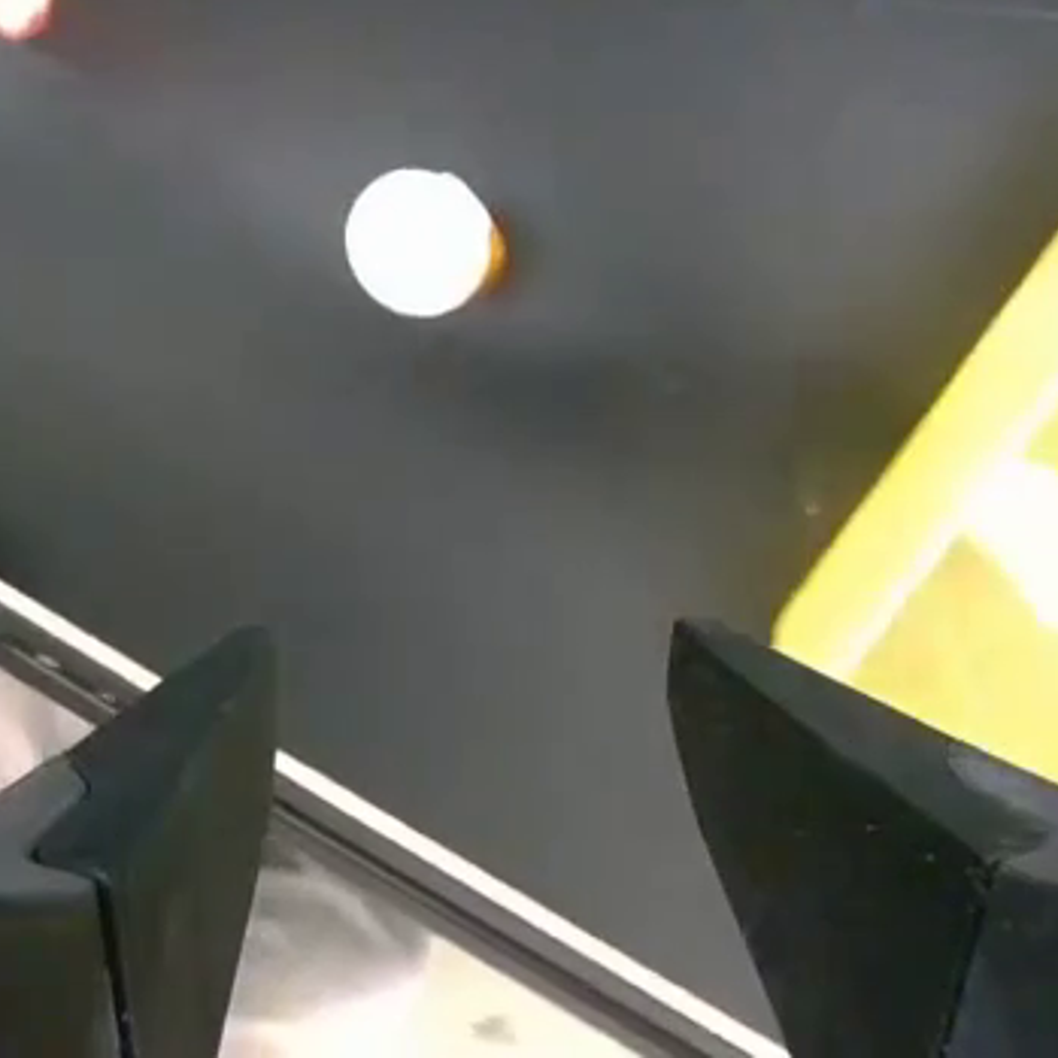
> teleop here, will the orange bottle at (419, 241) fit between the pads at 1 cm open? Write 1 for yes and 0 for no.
0
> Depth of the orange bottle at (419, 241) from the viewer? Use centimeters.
19.2
